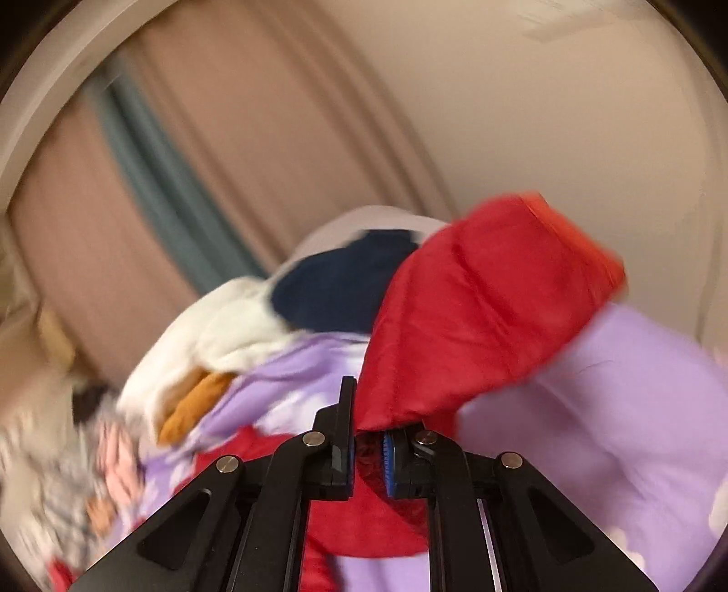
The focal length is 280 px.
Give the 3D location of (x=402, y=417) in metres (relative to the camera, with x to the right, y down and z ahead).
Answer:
(0.012, 0.032, 0.080)

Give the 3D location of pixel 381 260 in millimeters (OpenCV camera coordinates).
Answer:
(34, -95, 513)

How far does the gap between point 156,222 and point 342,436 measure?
1.456 m

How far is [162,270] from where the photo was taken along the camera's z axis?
113.2 centimetres

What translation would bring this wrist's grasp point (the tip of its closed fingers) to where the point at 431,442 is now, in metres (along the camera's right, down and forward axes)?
(0.019, 0.001, -0.056)

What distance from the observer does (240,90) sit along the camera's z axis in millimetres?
888

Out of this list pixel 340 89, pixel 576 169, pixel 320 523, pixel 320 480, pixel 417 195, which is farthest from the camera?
pixel 417 195

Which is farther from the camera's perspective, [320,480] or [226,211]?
[226,211]

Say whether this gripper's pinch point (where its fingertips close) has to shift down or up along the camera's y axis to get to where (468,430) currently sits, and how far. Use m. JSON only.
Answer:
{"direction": "down", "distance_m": 0.104}

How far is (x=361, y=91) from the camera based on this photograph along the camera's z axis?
1029 mm

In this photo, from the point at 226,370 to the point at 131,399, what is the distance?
364mm

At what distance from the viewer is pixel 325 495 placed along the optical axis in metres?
0.066

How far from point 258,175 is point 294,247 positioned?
391 millimetres

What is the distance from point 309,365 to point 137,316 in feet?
4.255

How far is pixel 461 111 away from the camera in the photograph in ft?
2.375

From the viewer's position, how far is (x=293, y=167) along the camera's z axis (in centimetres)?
111.9

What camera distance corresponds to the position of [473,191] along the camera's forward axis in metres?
1.021

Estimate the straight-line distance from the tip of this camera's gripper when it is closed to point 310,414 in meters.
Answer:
0.403

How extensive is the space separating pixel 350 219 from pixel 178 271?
2.906 feet

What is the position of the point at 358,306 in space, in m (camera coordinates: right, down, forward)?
(-0.010, -0.011, 0.487)

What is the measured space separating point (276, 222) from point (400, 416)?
1283mm

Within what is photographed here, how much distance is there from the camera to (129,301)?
1125 mm

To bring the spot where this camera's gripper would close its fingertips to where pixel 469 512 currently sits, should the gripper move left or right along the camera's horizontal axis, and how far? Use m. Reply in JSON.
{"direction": "right", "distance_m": 0.022}

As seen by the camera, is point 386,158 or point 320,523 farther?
point 386,158

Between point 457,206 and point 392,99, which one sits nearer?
point 392,99

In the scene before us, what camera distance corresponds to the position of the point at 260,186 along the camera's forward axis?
1.118m

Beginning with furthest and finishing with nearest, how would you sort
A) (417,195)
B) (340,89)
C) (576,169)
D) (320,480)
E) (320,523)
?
(417,195), (340,89), (576,169), (320,523), (320,480)
